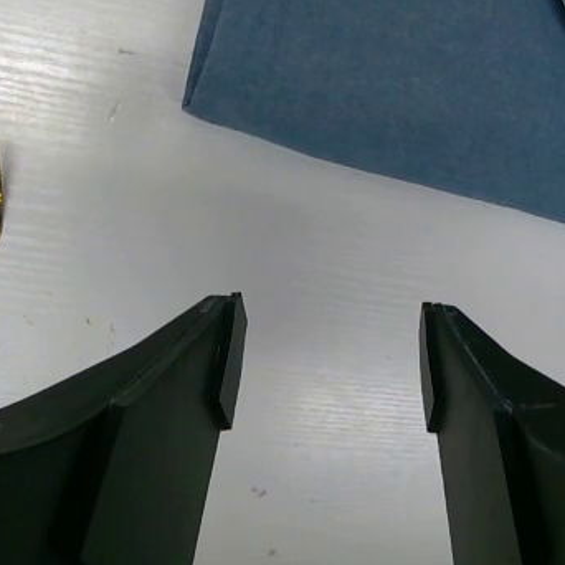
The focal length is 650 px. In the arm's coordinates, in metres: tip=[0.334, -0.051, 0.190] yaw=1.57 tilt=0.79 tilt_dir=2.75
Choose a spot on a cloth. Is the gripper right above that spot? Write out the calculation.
Cloth: pixel (389, 33)
Spot straight below the gripper: (211, 220)
Gap right in the image ≈ 0.086 m
Gap up in the image ≈ 0.090 m
Image right, in the arm's axes = (cos(yaw), sin(yaw)) = (cos(1.57), sin(1.57)) = (0.001, 1.000)
Image up, in the arm's axes = (-sin(yaw), cos(yaw)) = (-1.000, 0.001)
Move = gap right · image right + gap up · image up = 0.086 · (0.001, 1.000) + 0.090 · (-1.000, 0.001) = (-0.090, 0.086) m
Goal = tip + move = (0.334, -0.051) + (-0.090, 0.086) = (0.244, 0.035) m
Length of the move = √((-0.090)² + 0.086²) = 0.124 m
Lined up (within 0.02 m)? 0.124 ≥ 0.02, so no
